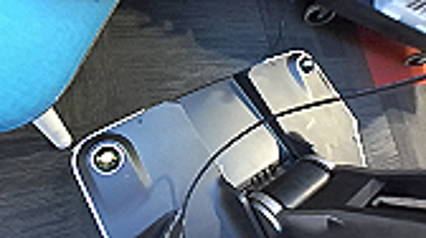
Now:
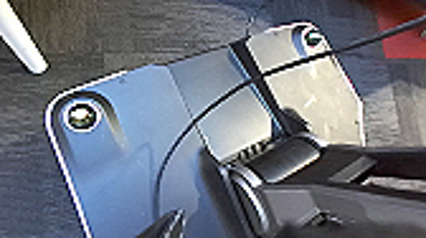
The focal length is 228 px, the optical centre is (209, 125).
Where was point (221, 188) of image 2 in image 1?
[242, 215]
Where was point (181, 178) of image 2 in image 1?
[202, 209]
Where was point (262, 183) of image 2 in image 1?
[282, 209]
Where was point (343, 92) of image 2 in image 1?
[339, 112]
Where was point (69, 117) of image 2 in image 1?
[96, 161]
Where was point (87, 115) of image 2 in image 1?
[113, 158]
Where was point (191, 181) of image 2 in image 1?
[212, 210]
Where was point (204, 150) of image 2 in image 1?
[220, 180]
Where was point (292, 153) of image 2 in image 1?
[304, 176]
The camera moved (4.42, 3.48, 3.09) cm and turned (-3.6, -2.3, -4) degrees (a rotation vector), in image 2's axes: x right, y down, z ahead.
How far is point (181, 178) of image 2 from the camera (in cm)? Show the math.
Same point in image 1: (202, 209)
Lens distortion: small
Corrected for the turn = (202, 209) rotated by (3.6, 2.3, 4) degrees = (206, 193)
Parallax in x = 206 − 181 = 25 px
Pixels from centre = 206 − 209 = -3 px
Depth = (focal length × move right − pixels from centre × move ahead) / parallax = (228 × 4.42 − (-3) × 3.09) / 25 = (1007.76 − (-9.27)) / 25 = 1017.03 / 25 = 40.7 cm
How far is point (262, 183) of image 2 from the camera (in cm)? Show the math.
Same point in image 1: (282, 209)
Lens distortion: small
Corrected for the turn = (282, 209) rotated by (3.6, 2.3, 4) degrees = (285, 199)
Parallax in x = 285 − 262 = 23 px
Pixels from centre = 285 − 209 = 76 px
Depth = (focal length × move right − pixels from centre × move ahead) / parallax = (228 × 4.42 − 76 × 3.09) / 23 = (1007.76 − 234.84) / 23 = 772.92 / 23 = 33.6 cm
